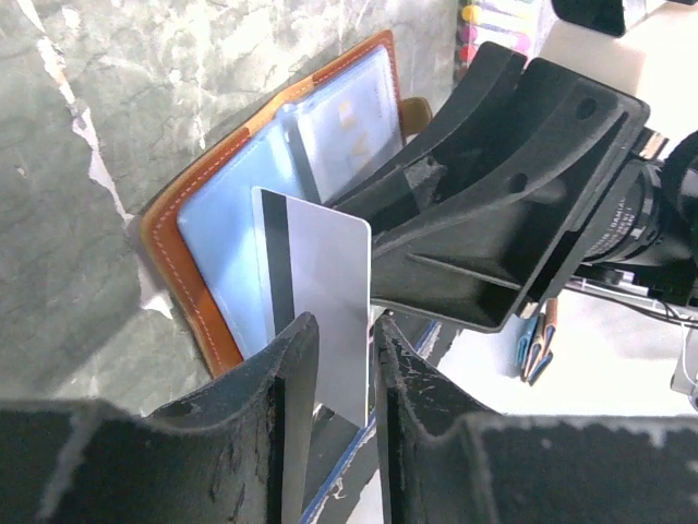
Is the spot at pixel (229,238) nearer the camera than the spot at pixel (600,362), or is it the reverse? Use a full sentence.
From the camera's viewpoint, the closer of the spot at pixel (229,238) and the spot at pixel (600,362) is the spot at pixel (229,238).
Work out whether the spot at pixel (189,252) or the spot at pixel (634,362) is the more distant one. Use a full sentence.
Of the pair the spot at pixel (189,252) and the spot at pixel (634,362), the one farther out is the spot at pixel (634,362).
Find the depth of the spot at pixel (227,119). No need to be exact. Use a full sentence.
The distance between the lens and the spot at pixel (227,119) is 17 cm.
